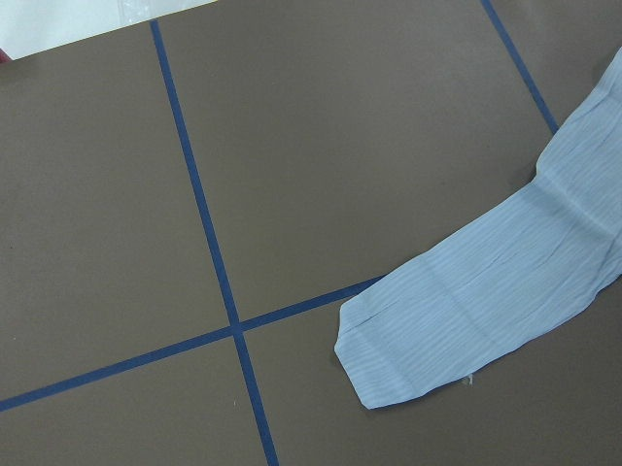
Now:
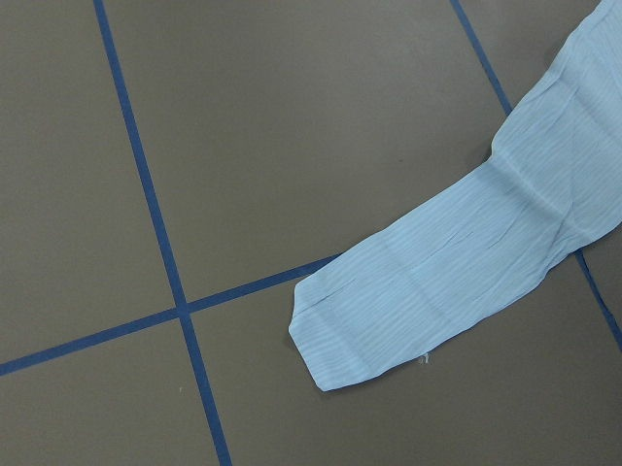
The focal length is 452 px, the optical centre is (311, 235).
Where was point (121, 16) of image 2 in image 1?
[180, 56]
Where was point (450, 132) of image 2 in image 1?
[493, 153]
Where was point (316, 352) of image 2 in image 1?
[361, 371]
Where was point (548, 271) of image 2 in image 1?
[597, 293]
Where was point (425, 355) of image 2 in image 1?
[469, 376]
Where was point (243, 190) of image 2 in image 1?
[291, 216]
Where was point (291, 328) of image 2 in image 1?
[336, 347]
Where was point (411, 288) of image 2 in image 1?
[455, 310]
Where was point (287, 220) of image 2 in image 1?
[332, 244]
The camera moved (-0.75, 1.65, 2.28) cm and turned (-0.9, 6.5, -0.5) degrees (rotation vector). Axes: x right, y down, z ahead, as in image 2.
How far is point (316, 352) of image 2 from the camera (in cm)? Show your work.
Same point in image 1: (361, 371)
Lens distortion: small
Corrected for the turn = (361, 371) rotated by (0.9, -6.5, 0.5) degrees = (308, 363)
Shift in y = 363 - 352 = 11 px
Pixels from centre = 363 - 235 = 128 px
Depth = (focal length · move down - pixels from centre · move ahead) / shift = (452 · 1.65 - 128 · 2.28) / 11 = (745.8 - 291.84) / 11 = 453.96 / 11 = 41.3 cm
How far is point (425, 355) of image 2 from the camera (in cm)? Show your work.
Same point in image 1: (469, 376)
Lens distortion: small
Corrected for the turn = (469, 376) rotated by (0.9, -6.5, 0.5) degrees = (412, 365)
Shift in x = 412 - 425 = -13 px
Pixels from centre = 412 - 311 = 101 px
Depth = (focal length · move right - pixels from centre · move ahead) / shift = (452 · (-0.75) - 101 · 2.28) / (-13) = (-339 - 230.28) / (-13) = -569.28 / (-13) = 43.8 cm
